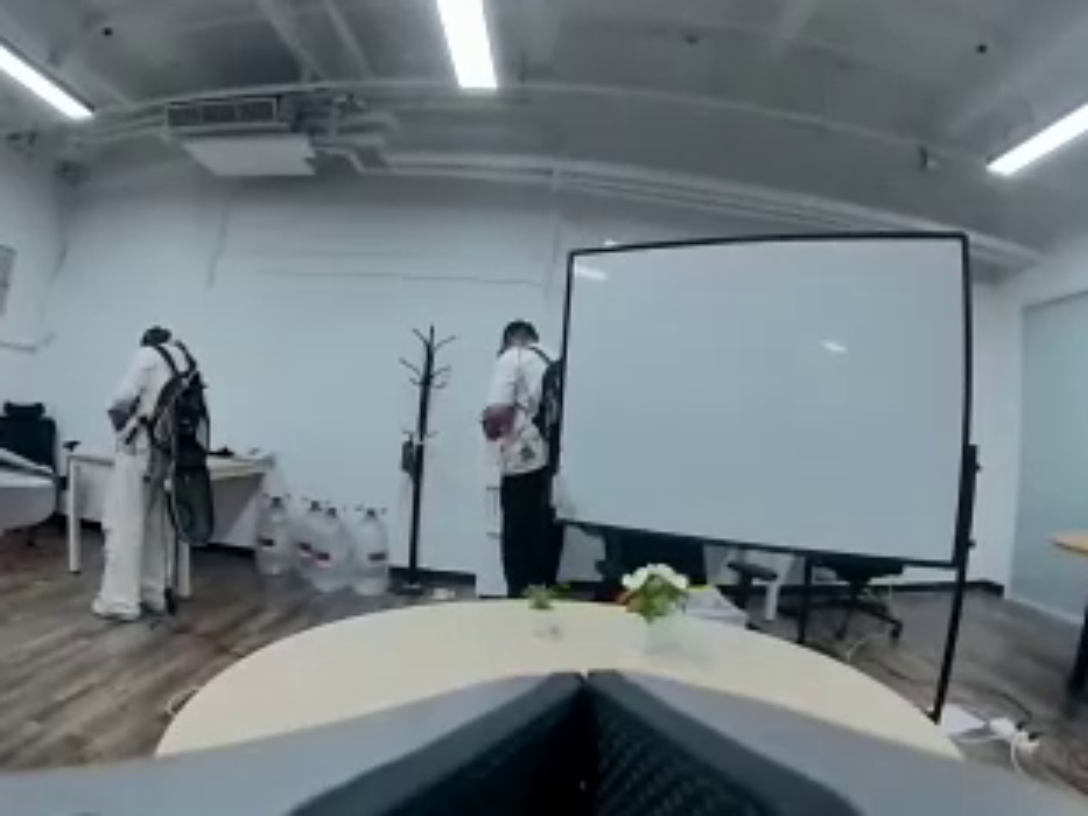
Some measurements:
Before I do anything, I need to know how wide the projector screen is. 1.17 m
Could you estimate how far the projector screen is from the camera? 1.42 m
